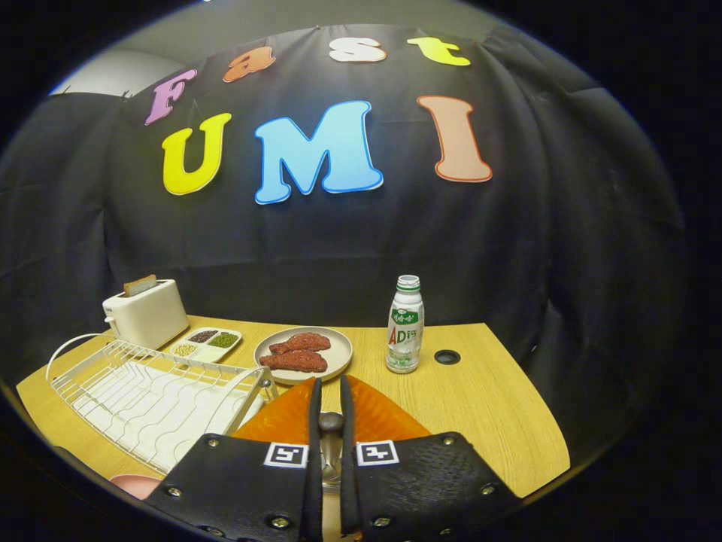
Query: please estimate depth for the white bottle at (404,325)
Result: Close to 0.378 meters.
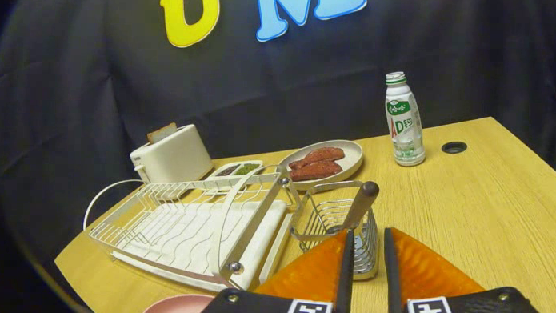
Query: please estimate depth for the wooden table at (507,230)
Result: Close to 0.201 meters.
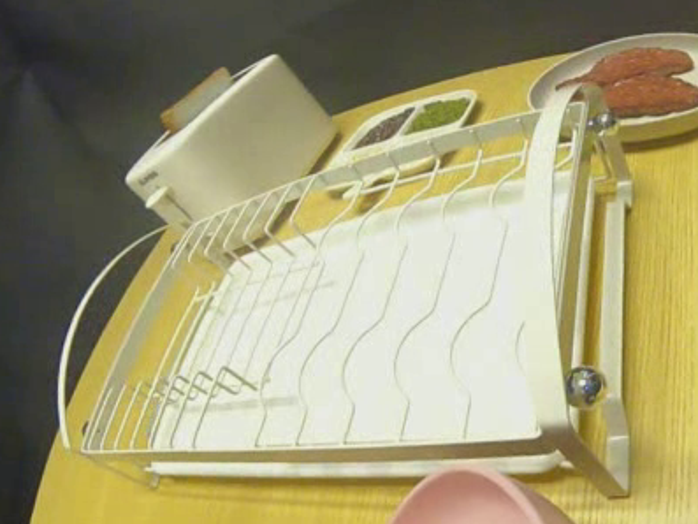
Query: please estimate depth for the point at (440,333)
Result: Close to 0.366 meters.
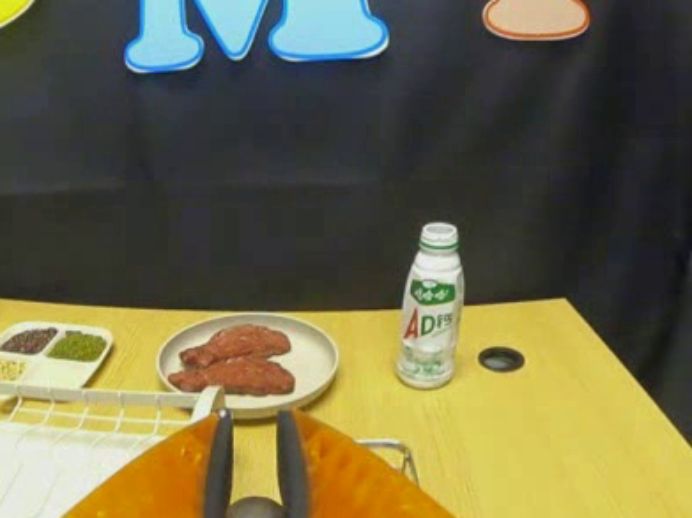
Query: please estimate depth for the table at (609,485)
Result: Close to 0.434 meters.
